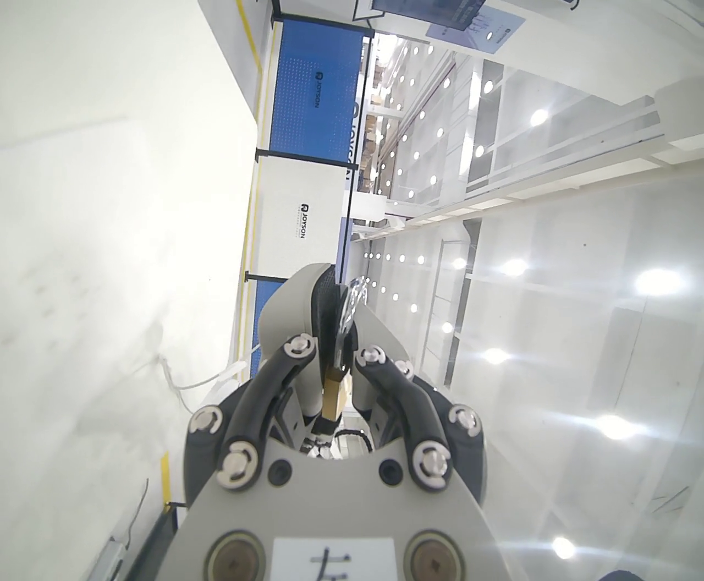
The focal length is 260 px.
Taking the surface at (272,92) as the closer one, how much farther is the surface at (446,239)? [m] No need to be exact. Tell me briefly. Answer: 5.4 metres farther.
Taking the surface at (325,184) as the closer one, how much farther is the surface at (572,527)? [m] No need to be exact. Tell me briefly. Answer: 1.4 metres farther.
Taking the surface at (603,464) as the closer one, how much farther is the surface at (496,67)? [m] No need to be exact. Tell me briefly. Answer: 2.1 metres farther.
